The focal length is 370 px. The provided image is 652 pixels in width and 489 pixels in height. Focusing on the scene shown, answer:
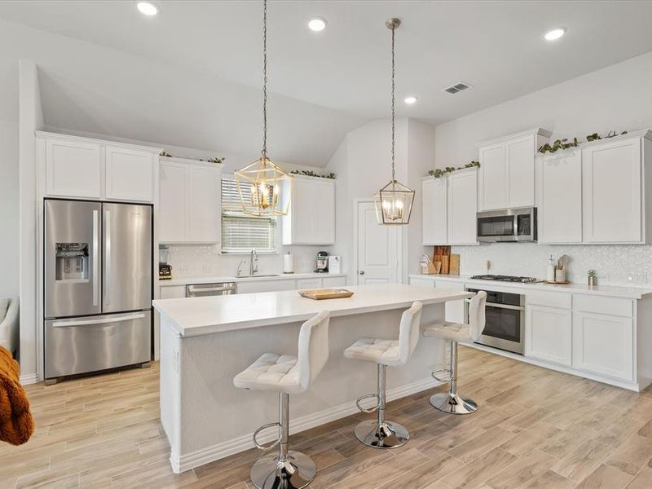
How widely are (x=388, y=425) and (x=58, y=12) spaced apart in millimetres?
4569

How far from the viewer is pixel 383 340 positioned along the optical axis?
9.49ft

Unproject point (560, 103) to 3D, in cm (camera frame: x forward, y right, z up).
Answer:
(453, 294, 177)

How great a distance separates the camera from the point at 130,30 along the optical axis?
3.58m

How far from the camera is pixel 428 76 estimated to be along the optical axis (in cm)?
440

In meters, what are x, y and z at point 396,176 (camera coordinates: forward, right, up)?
(5.90, 1.14, 1.10)

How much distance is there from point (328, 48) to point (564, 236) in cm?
339

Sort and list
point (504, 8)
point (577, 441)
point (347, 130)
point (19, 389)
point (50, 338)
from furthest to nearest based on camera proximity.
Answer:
point (347, 130) → point (50, 338) → point (504, 8) → point (577, 441) → point (19, 389)

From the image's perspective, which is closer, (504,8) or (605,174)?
(504,8)

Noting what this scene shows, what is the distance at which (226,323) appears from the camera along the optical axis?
2.14 m

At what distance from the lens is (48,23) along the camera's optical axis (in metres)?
3.55

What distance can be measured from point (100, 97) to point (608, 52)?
18.7ft

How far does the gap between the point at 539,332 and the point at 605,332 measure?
673mm

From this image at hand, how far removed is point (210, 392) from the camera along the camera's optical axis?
2.43 metres

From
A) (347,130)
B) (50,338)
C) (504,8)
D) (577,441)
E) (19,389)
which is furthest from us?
(347,130)

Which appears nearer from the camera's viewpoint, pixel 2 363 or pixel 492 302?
pixel 2 363

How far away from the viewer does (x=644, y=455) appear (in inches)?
95.0

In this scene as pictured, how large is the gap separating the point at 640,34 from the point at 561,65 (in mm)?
722

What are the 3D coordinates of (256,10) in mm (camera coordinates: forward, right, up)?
(3178, -601, 2025)

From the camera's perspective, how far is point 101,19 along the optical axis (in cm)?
343

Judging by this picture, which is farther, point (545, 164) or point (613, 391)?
point (545, 164)

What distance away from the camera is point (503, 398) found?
3.35 meters

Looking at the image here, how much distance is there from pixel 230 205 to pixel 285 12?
10.5 ft
